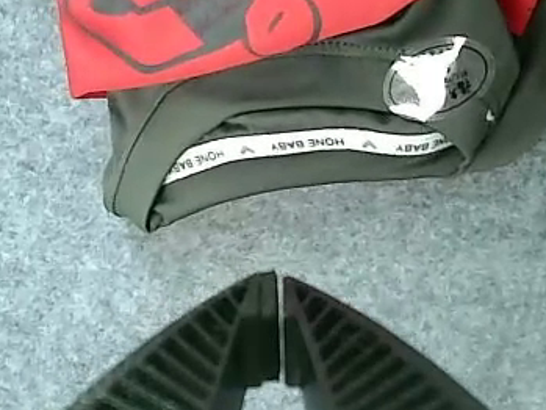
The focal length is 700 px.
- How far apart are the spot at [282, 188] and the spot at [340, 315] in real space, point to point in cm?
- 14.0 cm
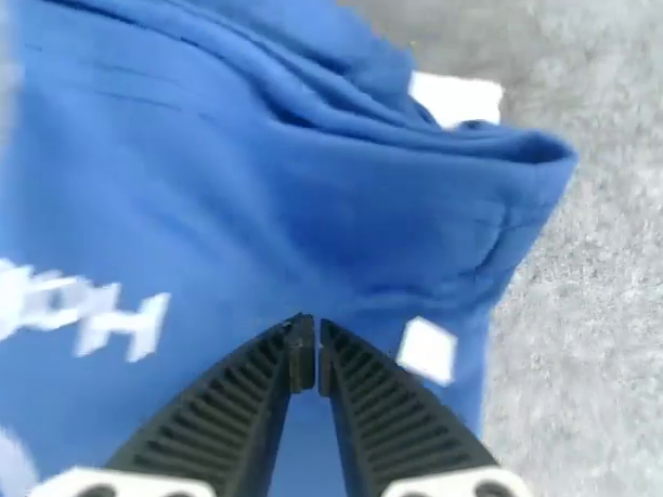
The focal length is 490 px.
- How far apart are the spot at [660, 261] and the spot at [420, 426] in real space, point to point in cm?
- 16.7 cm
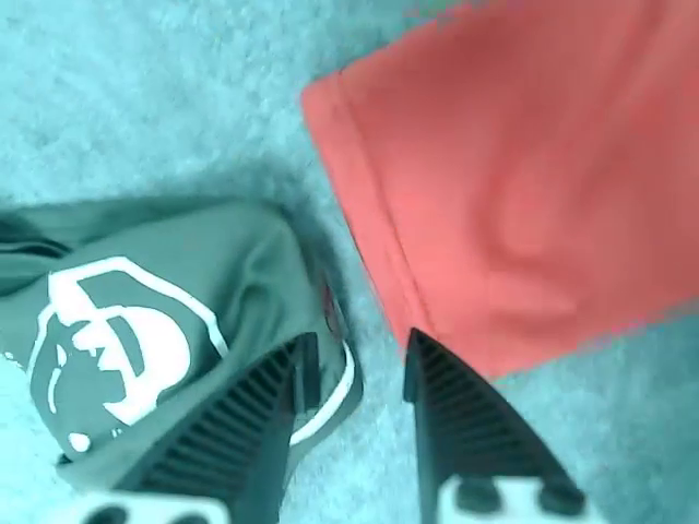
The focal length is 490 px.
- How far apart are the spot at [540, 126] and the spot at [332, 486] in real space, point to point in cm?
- 19.7 cm
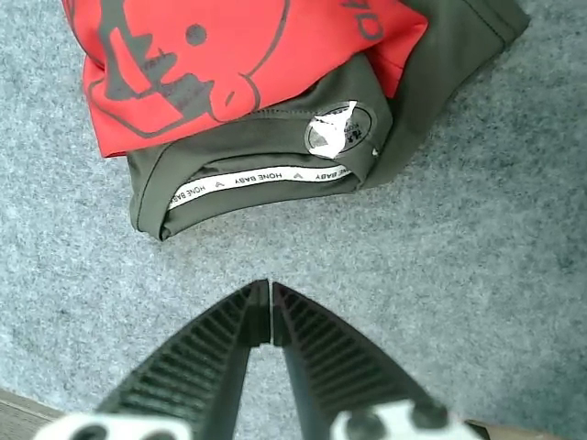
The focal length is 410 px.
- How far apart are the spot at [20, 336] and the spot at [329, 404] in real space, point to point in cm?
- 30.6 cm
